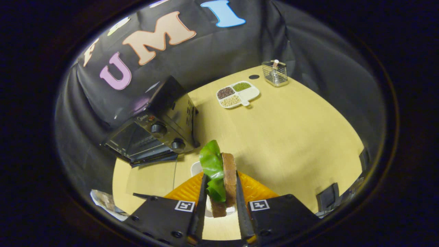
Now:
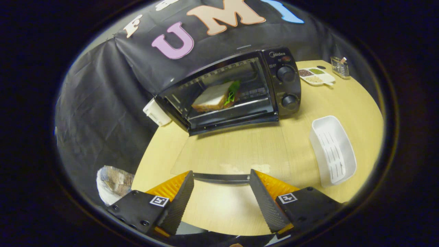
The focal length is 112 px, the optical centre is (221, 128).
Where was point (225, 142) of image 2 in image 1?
[152, 173]
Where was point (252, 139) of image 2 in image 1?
[166, 171]
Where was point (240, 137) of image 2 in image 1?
[159, 169]
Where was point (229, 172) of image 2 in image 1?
[157, 195]
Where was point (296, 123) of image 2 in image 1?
[196, 157]
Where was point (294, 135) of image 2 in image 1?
[192, 169]
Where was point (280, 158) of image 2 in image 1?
hidden
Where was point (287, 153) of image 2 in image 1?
hidden
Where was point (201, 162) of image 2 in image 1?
[143, 187]
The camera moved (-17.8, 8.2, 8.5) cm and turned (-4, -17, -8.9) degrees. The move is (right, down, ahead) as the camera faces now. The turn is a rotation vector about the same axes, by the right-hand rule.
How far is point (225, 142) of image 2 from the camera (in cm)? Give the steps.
In image 1: (152, 173)
Lens distortion: too large to triangulate
Depth ≈ 30.2 cm
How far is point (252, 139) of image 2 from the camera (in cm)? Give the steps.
In image 1: (166, 171)
Lens distortion: too large to triangulate
Depth ≈ 27.0 cm
